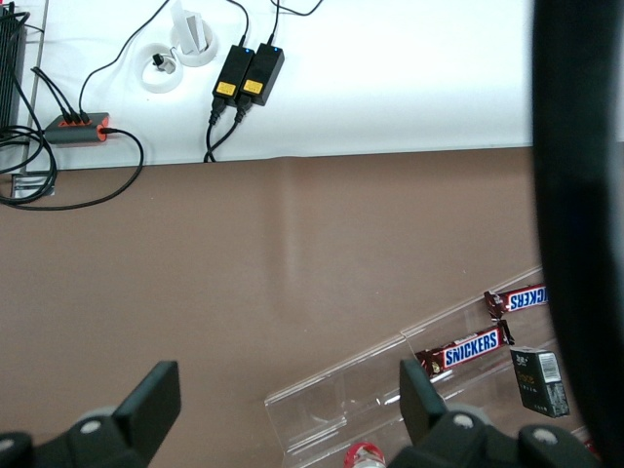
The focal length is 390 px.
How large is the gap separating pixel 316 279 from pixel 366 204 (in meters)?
0.15

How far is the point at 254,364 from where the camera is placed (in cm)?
55.9

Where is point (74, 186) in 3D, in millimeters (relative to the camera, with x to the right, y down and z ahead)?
(-407, -75, 652)

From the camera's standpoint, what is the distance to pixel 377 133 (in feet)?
2.23

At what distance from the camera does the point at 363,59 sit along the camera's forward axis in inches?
27.48

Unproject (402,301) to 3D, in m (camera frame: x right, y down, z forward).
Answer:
(0.127, 0.107, 0.584)

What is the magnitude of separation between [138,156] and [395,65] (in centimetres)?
47.6

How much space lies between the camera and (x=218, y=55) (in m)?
0.69

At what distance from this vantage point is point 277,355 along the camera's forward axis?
0.56 m

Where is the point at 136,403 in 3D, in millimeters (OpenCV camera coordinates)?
(-51, 48, 109)

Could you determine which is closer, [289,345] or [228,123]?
[289,345]

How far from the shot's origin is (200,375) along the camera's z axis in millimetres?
555

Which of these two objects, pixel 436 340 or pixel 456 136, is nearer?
pixel 436 340

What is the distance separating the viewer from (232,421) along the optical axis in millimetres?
540

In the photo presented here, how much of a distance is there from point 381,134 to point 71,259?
0.55 m

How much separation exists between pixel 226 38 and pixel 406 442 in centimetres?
72.3

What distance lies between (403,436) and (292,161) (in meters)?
0.45

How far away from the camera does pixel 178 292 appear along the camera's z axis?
0.59 metres

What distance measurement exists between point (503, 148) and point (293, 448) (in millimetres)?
583

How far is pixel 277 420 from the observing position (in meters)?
0.54

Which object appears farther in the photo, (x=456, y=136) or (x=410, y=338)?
(x=456, y=136)
